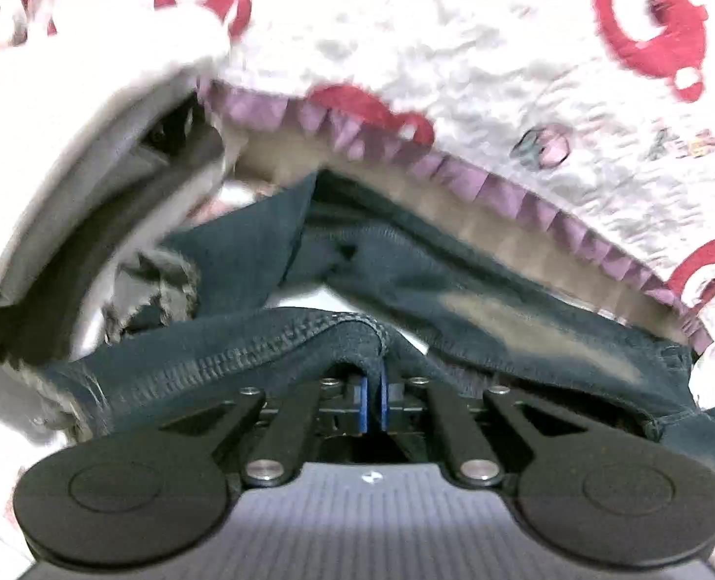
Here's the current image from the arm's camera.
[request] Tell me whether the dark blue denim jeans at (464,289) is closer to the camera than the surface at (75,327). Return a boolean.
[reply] false
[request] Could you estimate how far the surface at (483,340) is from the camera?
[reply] 386 millimeters
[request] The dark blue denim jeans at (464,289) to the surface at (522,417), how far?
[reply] 379 millimeters
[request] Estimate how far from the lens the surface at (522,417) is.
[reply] 77 millimeters
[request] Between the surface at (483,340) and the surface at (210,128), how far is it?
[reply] 397 millimeters
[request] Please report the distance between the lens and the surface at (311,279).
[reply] 378 millimeters
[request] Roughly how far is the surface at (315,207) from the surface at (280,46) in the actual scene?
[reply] 206 millimeters
